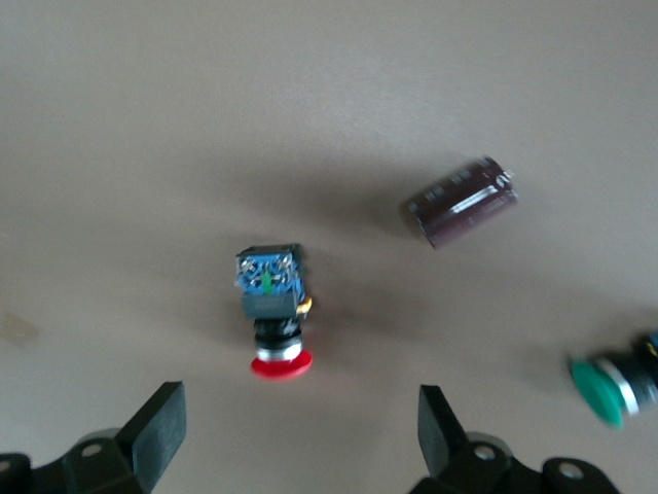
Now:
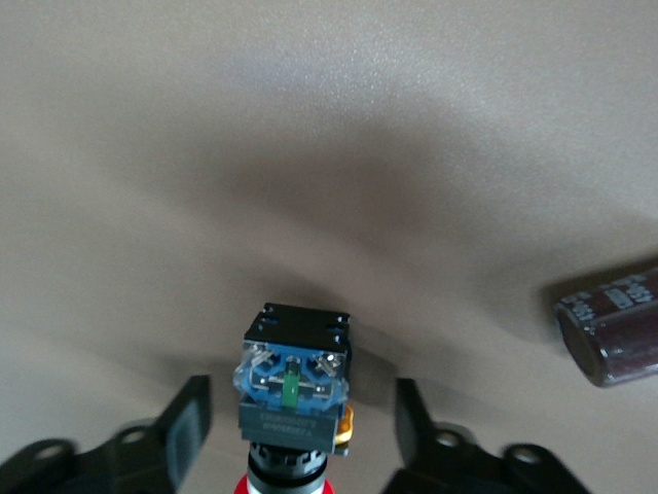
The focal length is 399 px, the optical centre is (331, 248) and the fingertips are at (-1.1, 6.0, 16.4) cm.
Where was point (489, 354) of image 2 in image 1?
[386, 251]
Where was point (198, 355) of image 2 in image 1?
[215, 295]
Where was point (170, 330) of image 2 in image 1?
[196, 283]
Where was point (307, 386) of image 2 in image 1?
[275, 279]
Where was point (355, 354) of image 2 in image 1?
[305, 266]
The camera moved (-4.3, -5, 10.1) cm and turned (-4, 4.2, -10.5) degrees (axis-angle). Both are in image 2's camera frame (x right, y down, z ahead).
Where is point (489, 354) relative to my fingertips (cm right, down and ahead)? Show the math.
In image 1: (386, 251)
Lens distortion: small
Corrected for the turn = (386, 251) rotated by (4, -4.2, 10.5) degrees = (358, 231)
Disparity in x = 358 − 489 = -131 px
Pixels from centre = 358 − 331 = 27 px
Depth = (focal length × move right − pixels from centre × move ahead) / disparity = (399 × (-4.3) − 27 × 10.1) / (-131) = (-1715.7 − 272.7) / (-131) = -1988.4 / (-131) = 15.2 cm
Right of the camera = (x − centre x) × depth / focal length = (489 − 331) × 15.2 / 399 = 6.0 cm
Down from the camera = (y − centre y) × depth / focal length = (354 − 248) × 15.2 / 399 = 4.0 cm
Offset = (right, down, depth) − fingertips = (6.0, 4.0, 15.2) − (-1.1, 6.0, 16.4) = (7.1, -2.0, -1.2) cm
Between the fingers? no
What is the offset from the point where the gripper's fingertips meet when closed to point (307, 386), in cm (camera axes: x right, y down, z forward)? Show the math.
In image 1: (275, 279)
Lens distortion: small
Corrected for the turn = (275, 279) rotated by (4, -4.2, 10.5) degrees = (243, 238)
Disparity in y = 238 − 386 = -148 px
Pixels from centre = 238 − 248 = -10 px
Depth = (focal length × move down − pixels from centre × move ahead) / disparity = (399 × (-5) − (-10) × 10.1) / (-148) = (-1995 − (-101)) / (-148) = -1894 / (-148) = 12.8 cm
Right of the camera = (x − centre x) × depth / focal length = (307 − 331) × 12.8 / 399 = -0.8 cm
Down from the camera = (y − centre y) × depth / focal length = (386 − 248) × 12.8 / 399 = 4.4 cm
Offset = (right, down, depth) − fingertips = (-0.8, 4.4, 12.8) − (-1.1, 6.0, 16.4) = (0.3, -1.6, -3.6) cm
Between the fingers? no
